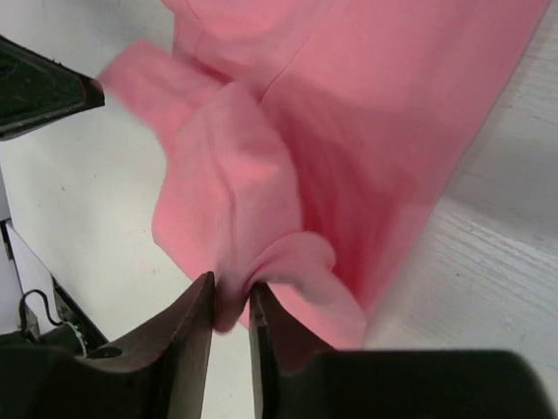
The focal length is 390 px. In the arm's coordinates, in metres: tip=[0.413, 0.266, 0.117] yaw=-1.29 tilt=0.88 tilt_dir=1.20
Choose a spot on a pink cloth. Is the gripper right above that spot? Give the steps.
Pink cloth: pixel (313, 119)
Spot straight below the gripper: (234, 279)
Offset right in the picture ≈ -0.029 m (measured parallel to the ground, though from here the point appears right of the landing spot)
Offset up in the picture ≈ 0.052 m
Picture right, in the arm's axes = (cos(yaw), sin(yaw)) = (cos(-1.29), sin(-1.29)) = (0.277, -0.961)
Picture up, in the arm's axes = (-sin(yaw), cos(yaw)) = (0.961, 0.277)
Move = offset right × picture right + offset up × picture up = -0.029 × (0.277, -0.961) + 0.052 × (0.961, 0.277) = (0.042, 0.042) m
Target = tip + move = (0.413, 0.266) + (0.042, 0.042) = (0.455, 0.308) m
Distance to move = √(0.042² + 0.042²) = 0.059 m
Lined up (within 0.02 m)? 0.059 ≥ 0.02, so no
